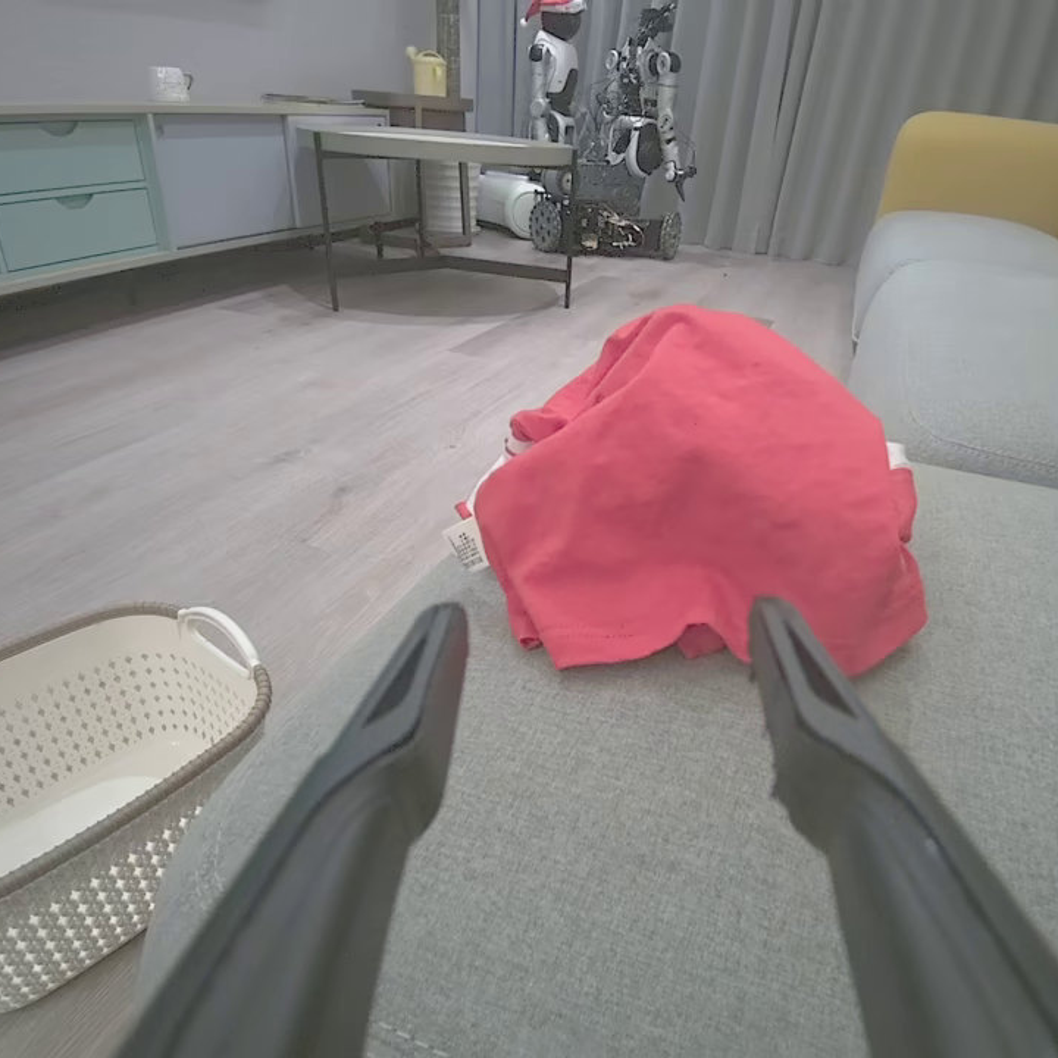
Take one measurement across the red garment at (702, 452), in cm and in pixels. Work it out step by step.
Physical size ≈ 15.3 cm
Endpoints: (698, 654), (705, 310)
Size in the image = sqrt((705 - 698)^2 + (654 - 310)^2) = 344 px
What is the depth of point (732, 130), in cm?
340.3
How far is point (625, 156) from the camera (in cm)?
317.9
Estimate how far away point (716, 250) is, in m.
3.609
